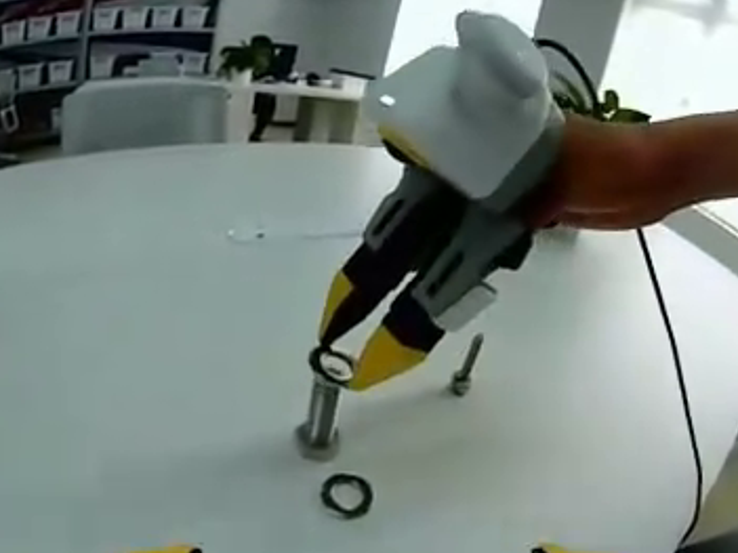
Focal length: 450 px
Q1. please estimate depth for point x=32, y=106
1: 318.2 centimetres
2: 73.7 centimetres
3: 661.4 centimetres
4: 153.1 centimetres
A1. 1: 318.2 centimetres

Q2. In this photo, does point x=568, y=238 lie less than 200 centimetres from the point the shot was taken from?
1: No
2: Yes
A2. 2: Yes

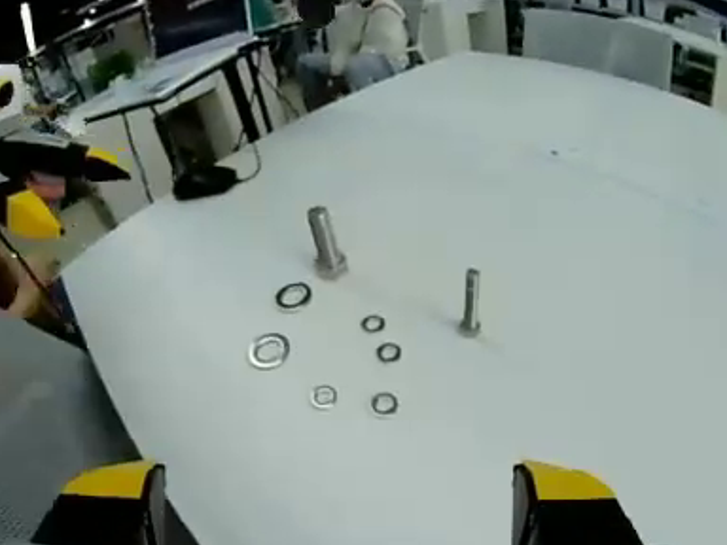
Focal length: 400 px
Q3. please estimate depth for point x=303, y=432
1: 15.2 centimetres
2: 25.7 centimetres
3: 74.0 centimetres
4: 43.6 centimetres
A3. 2: 25.7 centimetres

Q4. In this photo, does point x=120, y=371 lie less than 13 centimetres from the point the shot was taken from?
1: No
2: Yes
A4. 1: No

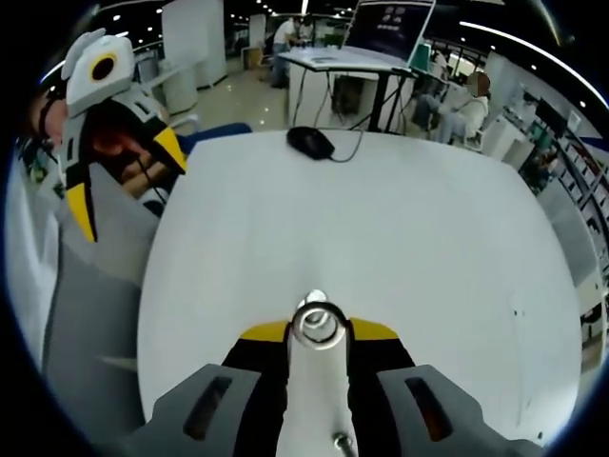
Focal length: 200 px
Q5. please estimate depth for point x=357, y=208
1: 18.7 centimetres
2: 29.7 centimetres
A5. 2: 29.7 centimetres

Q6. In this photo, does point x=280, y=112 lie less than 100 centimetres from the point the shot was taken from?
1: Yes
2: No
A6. 2: No

